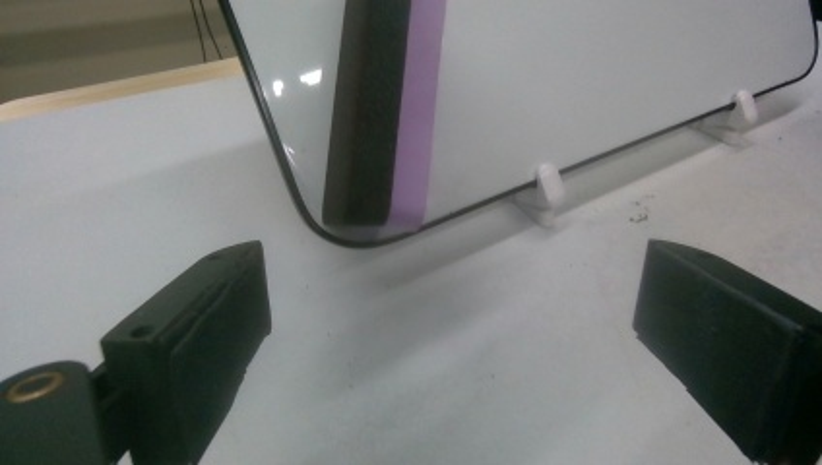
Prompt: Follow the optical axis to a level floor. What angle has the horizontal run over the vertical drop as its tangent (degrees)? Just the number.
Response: 44

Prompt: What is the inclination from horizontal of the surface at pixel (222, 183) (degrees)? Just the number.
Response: 0

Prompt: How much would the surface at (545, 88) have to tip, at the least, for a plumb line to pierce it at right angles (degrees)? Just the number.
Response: 48

